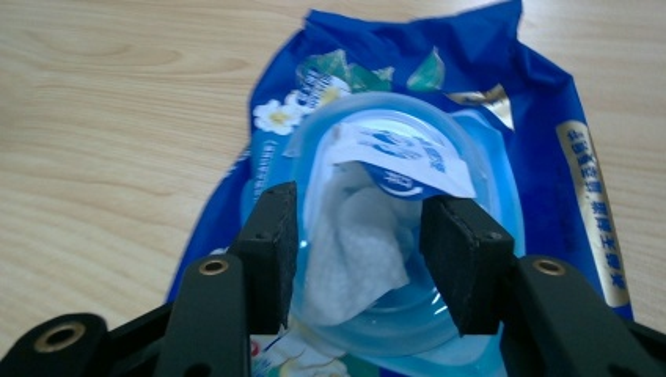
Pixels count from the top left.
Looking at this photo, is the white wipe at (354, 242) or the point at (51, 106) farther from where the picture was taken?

point at (51, 106)

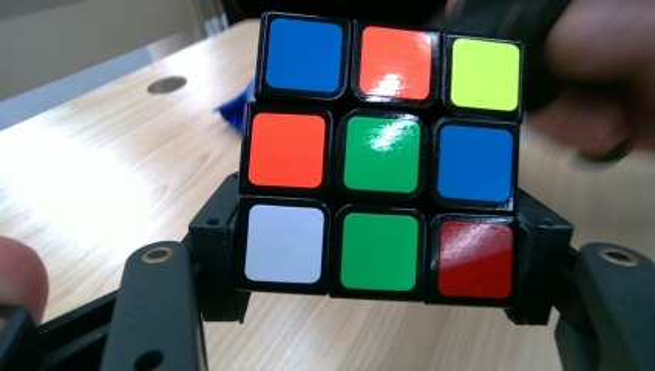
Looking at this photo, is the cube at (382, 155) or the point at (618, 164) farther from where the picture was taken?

point at (618, 164)

